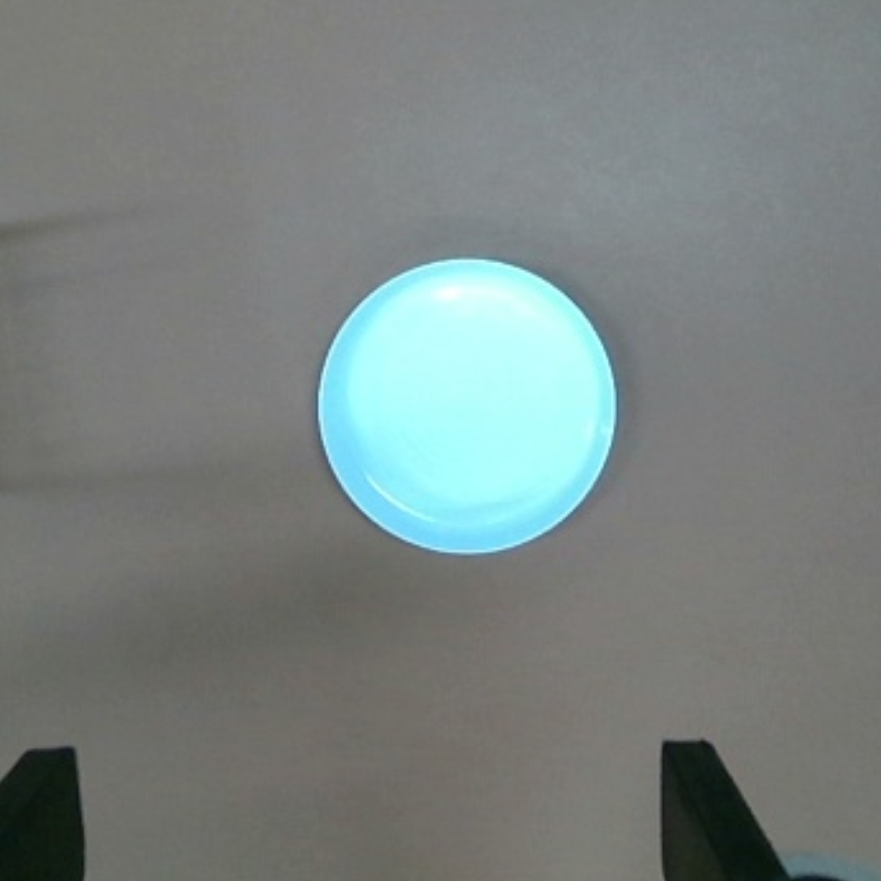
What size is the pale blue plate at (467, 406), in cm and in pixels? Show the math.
True size ~ 18.6 cm
Edge pixels: (317, 407), (617, 407)
Size in pixels = 617 - 317 = 300 px
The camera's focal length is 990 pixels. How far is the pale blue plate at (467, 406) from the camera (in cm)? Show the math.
Distance = focal length * true size / size in pixels = 990 * 18.6 / 300 = 61.4 cm
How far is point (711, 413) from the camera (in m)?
0.623
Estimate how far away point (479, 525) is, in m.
0.626
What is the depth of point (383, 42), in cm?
60.4
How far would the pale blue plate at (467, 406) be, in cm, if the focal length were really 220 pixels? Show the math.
Distance = focal length * true size / size in pixels = 220 * 18.6 / 300 = 13.6 cm
